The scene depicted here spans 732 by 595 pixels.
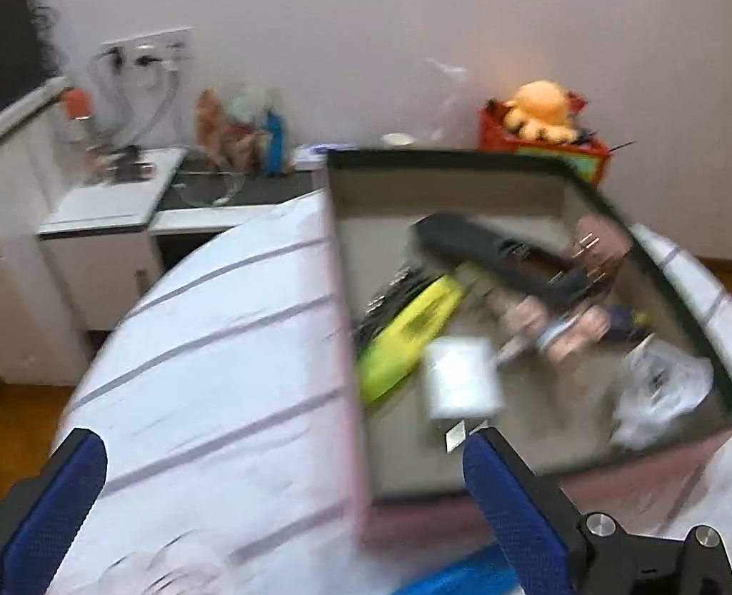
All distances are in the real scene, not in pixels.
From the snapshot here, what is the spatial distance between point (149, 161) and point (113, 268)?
0.323 metres

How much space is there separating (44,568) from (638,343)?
353 millimetres

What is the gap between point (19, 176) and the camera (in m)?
0.746

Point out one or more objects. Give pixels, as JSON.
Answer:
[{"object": "box", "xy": [670, 458]}]

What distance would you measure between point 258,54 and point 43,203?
0.671 metres

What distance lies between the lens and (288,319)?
0.929 feet

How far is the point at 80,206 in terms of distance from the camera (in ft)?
2.952

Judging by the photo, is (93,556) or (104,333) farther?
(104,333)

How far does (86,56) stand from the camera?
2.965ft

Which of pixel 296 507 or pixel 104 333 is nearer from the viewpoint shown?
pixel 296 507

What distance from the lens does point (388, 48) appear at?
1.012m

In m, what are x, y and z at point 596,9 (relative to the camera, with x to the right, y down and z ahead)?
(0.708, -0.802, 0.933)

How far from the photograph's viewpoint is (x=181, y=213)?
0.943m

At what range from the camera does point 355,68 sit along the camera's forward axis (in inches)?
41.06

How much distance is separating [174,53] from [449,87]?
0.712m

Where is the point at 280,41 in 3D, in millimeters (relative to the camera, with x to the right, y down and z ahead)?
(-190, -656, 973)

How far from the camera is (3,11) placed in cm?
60.1

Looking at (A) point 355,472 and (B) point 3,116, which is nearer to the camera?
(A) point 355,472
